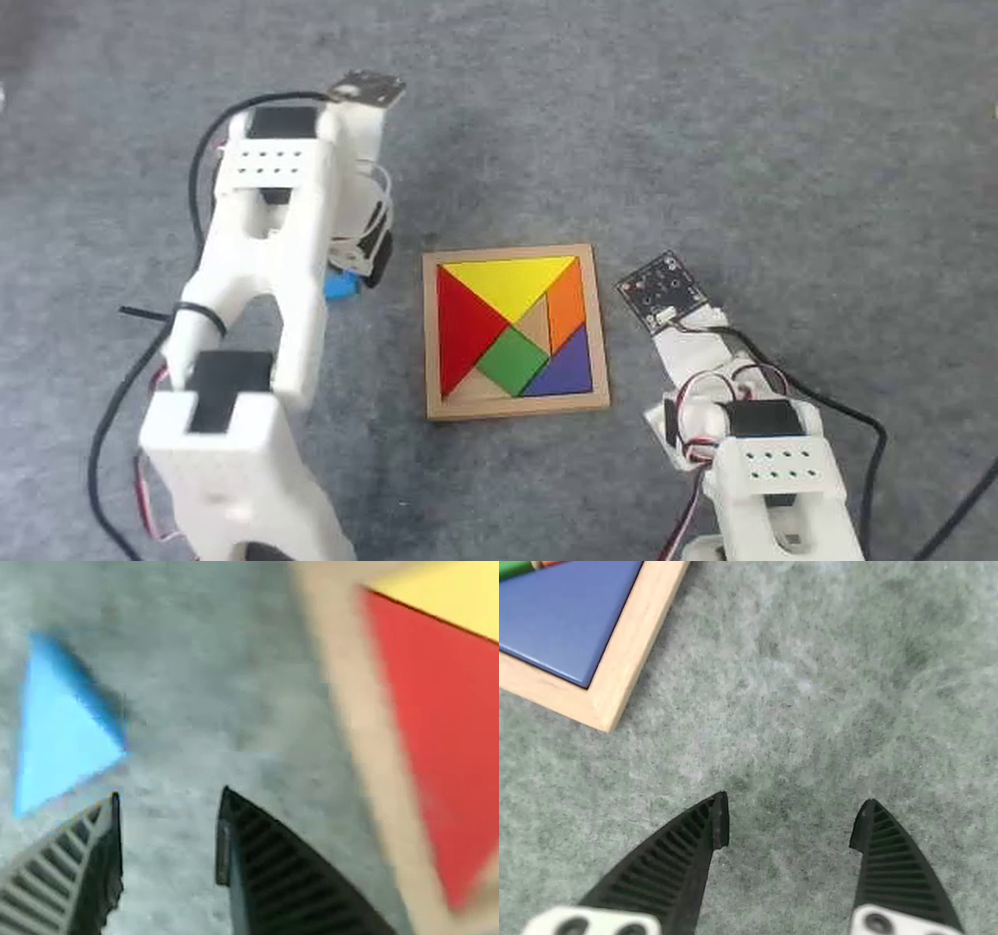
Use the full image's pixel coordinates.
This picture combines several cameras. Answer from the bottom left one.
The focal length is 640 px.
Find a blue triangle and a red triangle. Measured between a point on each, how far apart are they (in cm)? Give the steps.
Blue triangle: at (60, 724), depth ≈ 14.4 cm
Red triangle: at (462, 729), depth ≈ 15.0 cm
Difference in the image plane ≈ 9.2 cm
Depth difference = 15.0 - 14.4 = 0.6 cm
Straight-line distance = √(difference in the image plane² + depth difference²) = √(9.2² + 0.6²) = 9.2 cm
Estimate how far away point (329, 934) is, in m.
0.091
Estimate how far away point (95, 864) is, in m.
0.108
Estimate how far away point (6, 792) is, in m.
0.164
